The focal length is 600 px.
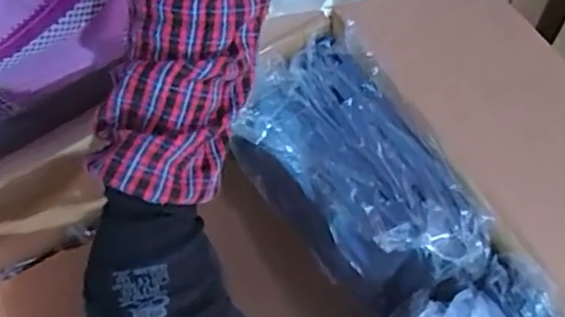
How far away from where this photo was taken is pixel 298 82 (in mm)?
504

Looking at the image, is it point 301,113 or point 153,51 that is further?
point 301,113

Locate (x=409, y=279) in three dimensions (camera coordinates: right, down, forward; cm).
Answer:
(9.8, 9.4, 46.8)

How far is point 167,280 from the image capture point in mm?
390

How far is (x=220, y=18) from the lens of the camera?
0.361 metres

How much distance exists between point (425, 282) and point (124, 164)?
23.9 cm

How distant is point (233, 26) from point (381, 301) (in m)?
0.284

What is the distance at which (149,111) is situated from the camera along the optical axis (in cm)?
36.8

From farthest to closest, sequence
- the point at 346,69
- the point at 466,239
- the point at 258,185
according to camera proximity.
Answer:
the point at 258,185
the point at 346,69
the point at 466,239

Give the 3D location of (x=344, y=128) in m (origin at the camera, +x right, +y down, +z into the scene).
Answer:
(0.050, -0.024, 0.483)

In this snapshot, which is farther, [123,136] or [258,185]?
[258,185]

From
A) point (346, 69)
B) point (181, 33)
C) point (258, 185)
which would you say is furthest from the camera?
point (258, 185)

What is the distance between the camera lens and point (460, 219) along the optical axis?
1.413 feet

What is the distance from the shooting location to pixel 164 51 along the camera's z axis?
361 millimetres

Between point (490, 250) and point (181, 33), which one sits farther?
point (490, 250)

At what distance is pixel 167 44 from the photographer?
360 millimetres

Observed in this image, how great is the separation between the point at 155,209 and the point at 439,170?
21.0 centimetres

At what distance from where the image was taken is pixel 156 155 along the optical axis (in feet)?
1.187

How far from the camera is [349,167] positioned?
0.480m

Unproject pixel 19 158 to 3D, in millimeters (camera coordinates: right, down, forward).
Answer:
(-233, 0, 530)

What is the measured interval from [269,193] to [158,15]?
0.256 m

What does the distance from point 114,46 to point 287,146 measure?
0.175m

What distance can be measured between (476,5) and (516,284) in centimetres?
74.1
